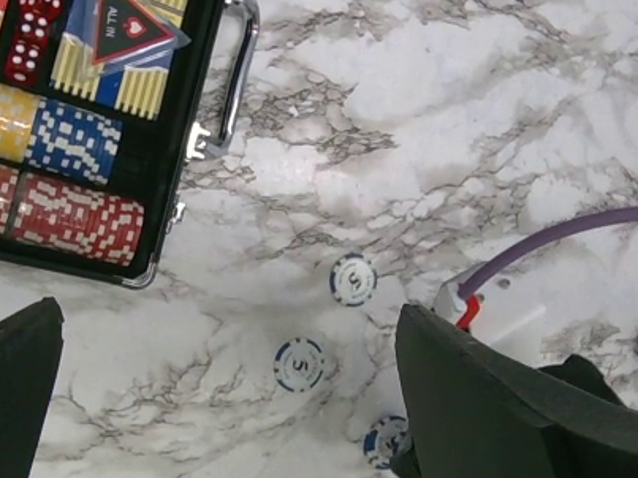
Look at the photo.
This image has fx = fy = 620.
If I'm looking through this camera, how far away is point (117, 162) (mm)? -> about 362 mm
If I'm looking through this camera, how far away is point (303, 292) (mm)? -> about 458 mm
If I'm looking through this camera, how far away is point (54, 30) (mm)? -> about 344 mm
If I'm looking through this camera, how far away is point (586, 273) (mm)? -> about 600 mm
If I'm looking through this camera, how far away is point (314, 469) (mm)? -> about 469 mm
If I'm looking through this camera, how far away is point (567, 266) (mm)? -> about 587 mm
